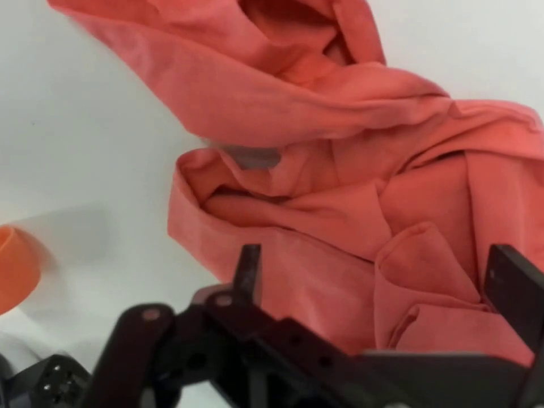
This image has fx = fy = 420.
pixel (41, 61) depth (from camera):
0.252 m.
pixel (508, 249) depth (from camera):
0.144 m.
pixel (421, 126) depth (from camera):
0.208 m.
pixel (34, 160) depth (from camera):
0.281 m.
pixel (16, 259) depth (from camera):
0.281 m.
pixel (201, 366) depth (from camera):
0.116 m.
